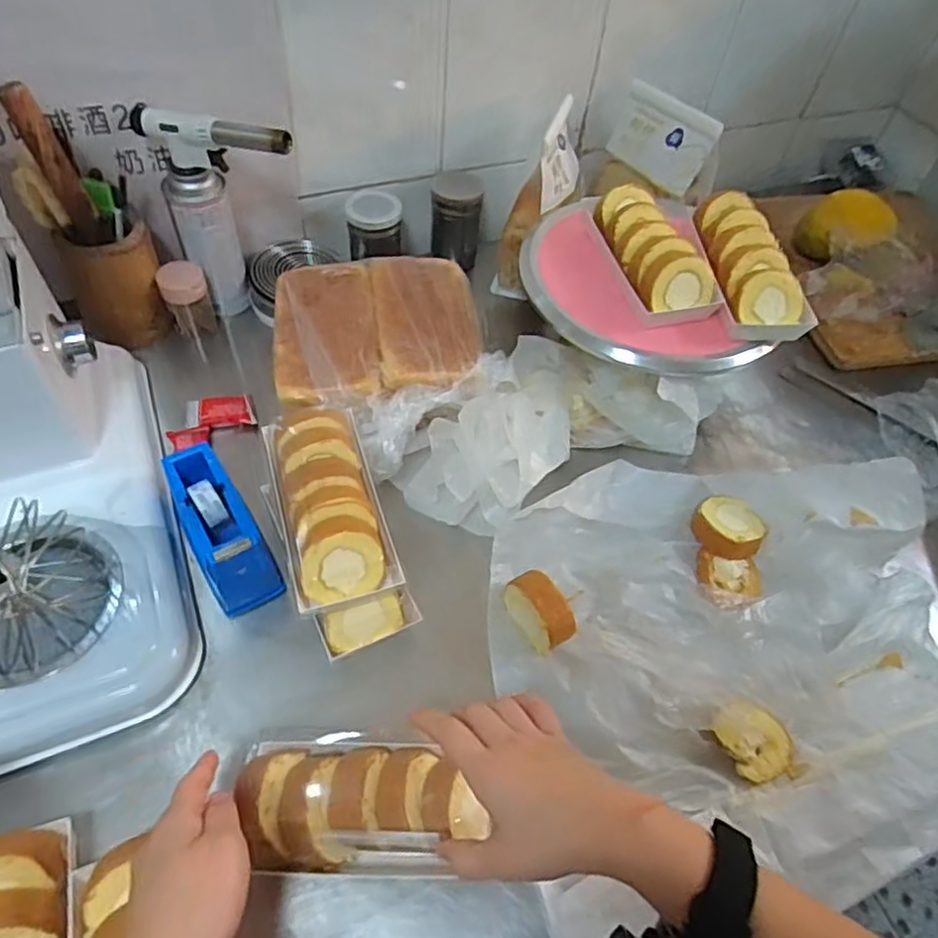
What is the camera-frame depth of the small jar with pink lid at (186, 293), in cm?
77.1
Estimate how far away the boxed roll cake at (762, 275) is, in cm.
68.9
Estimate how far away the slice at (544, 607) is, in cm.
58.3
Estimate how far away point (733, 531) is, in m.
0.64
